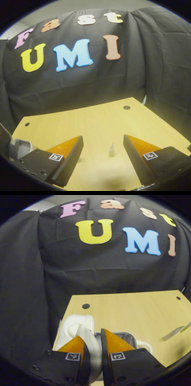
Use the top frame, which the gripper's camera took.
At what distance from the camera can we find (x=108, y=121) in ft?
1.662

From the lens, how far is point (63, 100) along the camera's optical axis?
0.806 meters

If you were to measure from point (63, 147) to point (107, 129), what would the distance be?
0.388 meters

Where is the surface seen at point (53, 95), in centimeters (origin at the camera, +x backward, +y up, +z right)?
(-78.5, -0.2, -42.8)

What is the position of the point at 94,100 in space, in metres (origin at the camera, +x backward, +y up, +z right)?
(-0.832, -0.057, -0.009)

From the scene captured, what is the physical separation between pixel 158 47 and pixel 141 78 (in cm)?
44.7

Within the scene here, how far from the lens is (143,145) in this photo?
8.7cm

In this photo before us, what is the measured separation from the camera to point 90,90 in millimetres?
796

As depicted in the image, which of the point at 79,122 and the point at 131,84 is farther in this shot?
the point at 131,84

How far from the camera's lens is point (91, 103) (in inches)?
33.02

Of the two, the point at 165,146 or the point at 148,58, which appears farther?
the point at 148,58

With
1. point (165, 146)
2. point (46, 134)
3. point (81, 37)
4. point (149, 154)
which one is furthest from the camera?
point (81, 37)

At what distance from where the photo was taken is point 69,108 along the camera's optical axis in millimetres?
834

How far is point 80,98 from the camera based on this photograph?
814mm

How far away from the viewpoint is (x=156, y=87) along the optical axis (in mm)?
710

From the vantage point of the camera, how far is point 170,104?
0.564 meters

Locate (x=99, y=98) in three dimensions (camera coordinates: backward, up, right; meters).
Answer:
(-0.829, -0.034, 0.037)

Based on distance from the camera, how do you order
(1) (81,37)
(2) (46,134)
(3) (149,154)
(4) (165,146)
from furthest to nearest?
(1) (81,37) → (2) (46,134) → (4) (165,146) → (3) (149,154)

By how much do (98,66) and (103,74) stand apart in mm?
100

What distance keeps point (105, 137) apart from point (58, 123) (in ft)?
1.137

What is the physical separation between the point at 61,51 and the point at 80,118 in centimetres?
70.5

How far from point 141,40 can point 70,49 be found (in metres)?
0.786

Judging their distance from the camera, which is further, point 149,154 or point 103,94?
point 103,94
